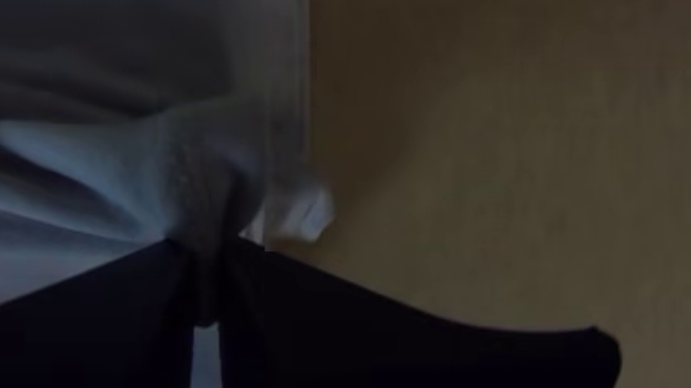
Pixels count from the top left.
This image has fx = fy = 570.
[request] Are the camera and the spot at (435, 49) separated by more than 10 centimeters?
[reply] Yes
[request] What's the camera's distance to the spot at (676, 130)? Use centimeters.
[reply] 22.0 centimeters
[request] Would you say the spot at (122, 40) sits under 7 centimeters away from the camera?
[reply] No
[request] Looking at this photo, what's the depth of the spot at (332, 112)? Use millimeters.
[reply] 191 millimeters
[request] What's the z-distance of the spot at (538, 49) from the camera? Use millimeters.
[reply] 203 millimeters
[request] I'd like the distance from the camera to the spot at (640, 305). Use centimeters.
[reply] 22.7 centimeters
